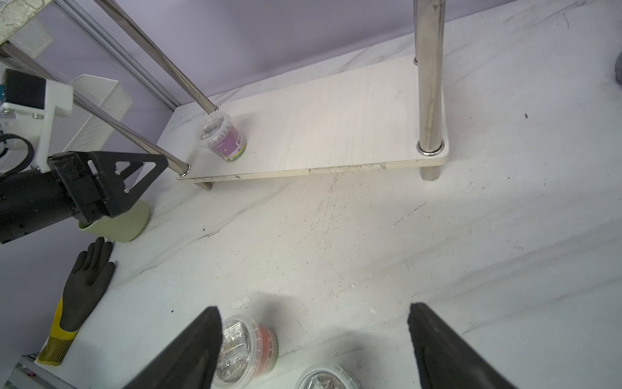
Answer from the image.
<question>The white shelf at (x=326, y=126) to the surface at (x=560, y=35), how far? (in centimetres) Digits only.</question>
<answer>38.9</answer>
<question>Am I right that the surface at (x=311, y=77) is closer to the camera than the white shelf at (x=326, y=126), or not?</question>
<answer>No</answer>
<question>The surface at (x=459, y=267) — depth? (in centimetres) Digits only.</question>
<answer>27.6</answer>
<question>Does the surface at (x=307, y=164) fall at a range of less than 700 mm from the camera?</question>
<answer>Yes</answer>
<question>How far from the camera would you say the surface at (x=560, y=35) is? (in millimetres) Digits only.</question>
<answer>351</answer>
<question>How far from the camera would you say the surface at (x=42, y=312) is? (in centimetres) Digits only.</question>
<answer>56.0</answer>
